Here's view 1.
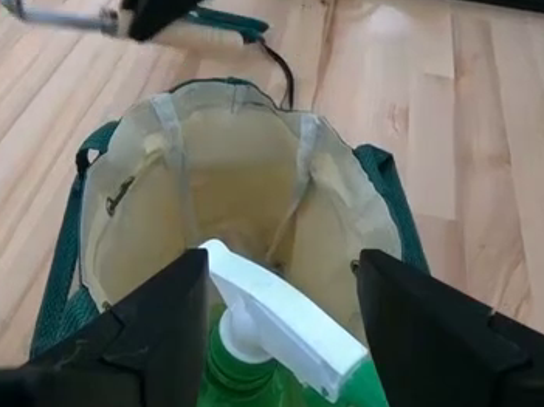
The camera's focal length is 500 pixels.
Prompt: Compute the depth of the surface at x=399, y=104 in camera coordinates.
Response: Looks like 19.6in.

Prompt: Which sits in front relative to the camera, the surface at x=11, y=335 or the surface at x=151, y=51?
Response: Looks like the surface at x=11, y=335.

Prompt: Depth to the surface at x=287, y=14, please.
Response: Somewhere near 22.8in.

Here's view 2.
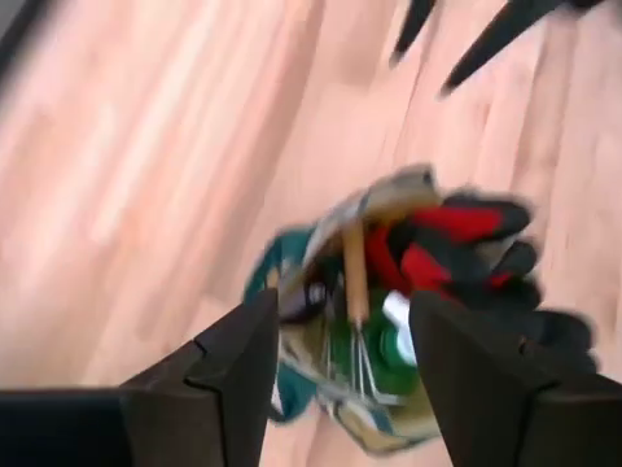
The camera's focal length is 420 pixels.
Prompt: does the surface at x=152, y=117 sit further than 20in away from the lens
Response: No

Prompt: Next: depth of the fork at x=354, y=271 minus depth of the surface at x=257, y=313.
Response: Roughly 7.2in farther from the camera.

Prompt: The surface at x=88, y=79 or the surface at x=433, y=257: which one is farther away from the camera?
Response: Probably the surface at x=88, y=79.

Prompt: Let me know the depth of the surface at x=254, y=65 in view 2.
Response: That's 17.4in.

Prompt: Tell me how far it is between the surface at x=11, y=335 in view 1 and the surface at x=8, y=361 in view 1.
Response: About 0.7in.

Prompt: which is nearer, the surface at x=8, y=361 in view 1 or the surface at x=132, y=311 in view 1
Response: The surface at x=132, y=311 in view 1, I think.

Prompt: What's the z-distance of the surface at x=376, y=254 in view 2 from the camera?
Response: About 10.9in from the camera.

